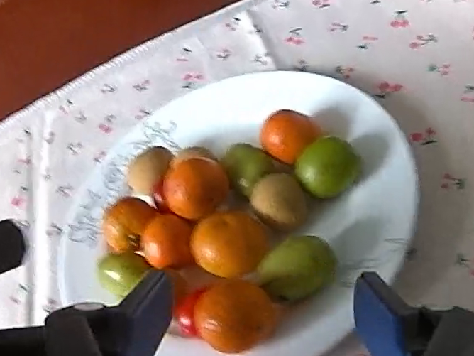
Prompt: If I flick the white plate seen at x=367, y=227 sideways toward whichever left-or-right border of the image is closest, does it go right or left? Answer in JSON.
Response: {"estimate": "right"}

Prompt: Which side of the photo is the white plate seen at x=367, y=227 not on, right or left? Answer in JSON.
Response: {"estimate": "left"}

